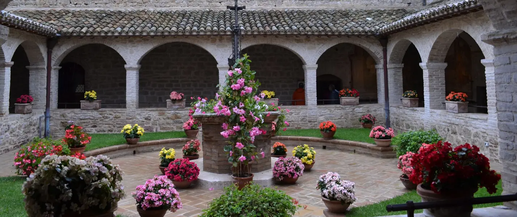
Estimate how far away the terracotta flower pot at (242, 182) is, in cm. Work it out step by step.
Endpoints: (231, 176), (253, 176)
Physical size ≈ 36.9 cm
Size in the image = 253 - 231 = 22 px
Focal length ≈ 370 px
Distance = focal length * physical size / size in the image = 370 * 36.9 / 22 = 620.6 cm
